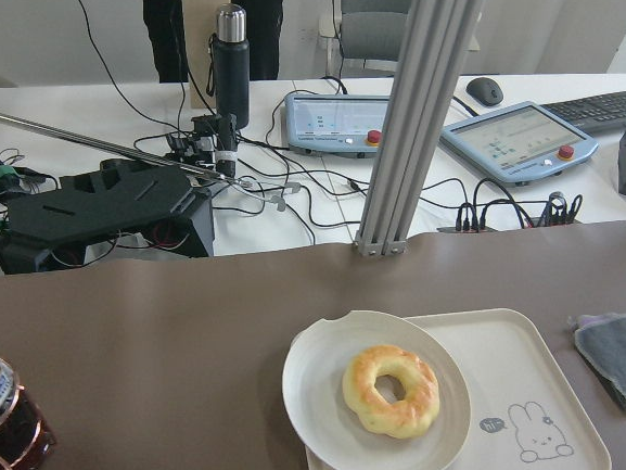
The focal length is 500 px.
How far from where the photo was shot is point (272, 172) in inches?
39.22

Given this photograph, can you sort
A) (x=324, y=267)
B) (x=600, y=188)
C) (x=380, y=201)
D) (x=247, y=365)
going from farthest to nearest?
(x=600, y=188), (x=324, y=267), (x=380, y=201), (x=247, y=365)

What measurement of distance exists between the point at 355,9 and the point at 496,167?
48.99 inches

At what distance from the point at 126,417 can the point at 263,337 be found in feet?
0.550

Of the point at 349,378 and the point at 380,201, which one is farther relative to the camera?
the point at 380,201

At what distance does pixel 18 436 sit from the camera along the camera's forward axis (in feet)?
1.338

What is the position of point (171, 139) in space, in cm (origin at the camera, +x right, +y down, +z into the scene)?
(-24.6, -16.7, 88.3)

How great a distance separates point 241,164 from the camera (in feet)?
3.298

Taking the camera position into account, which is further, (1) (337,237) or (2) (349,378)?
(1) (337,237)

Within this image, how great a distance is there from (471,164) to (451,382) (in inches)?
24.70

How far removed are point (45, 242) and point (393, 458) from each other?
0.489m

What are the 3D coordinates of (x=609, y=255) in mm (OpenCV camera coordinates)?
(436, 30, 745)

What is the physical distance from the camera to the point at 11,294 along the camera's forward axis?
0.598 metres

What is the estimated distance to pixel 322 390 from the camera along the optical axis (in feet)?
1.745

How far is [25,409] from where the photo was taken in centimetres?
41.0

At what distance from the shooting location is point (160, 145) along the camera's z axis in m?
1.031

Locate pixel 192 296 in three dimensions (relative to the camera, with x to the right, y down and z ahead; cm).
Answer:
(-14.9, 7.6, 62.0)

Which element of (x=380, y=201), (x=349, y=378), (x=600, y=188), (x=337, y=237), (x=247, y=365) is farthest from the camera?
(x=600, y=188)

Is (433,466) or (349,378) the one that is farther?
(349,378)

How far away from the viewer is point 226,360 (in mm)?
559

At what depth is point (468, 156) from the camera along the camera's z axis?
3.492ft

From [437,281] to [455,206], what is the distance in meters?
0.327

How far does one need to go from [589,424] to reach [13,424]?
0.556 m
